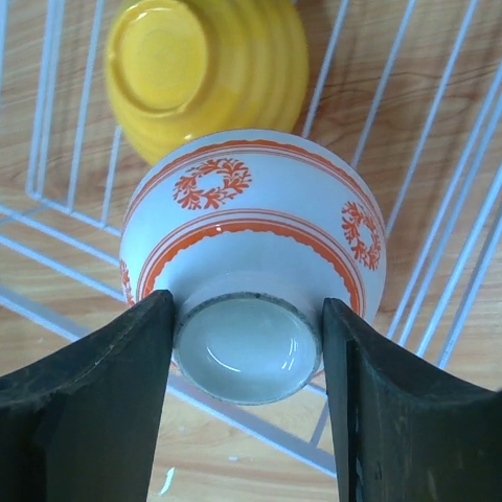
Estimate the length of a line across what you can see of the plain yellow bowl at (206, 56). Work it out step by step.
Physical size: about 10.3 cm
Edges: (107, 82), (306, 82)
Size in the image = 306 - 107 = 199 px
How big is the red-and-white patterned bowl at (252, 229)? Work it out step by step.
Physical size: about 8.5 cm
Edges: (181, 147), (320, 343)
Size in the image = sqrt((320 - 181)^2 + (343 - 147)^2) = 240 px
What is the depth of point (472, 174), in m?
0.24
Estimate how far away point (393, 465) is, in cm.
6.6
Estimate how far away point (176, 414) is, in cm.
35.0
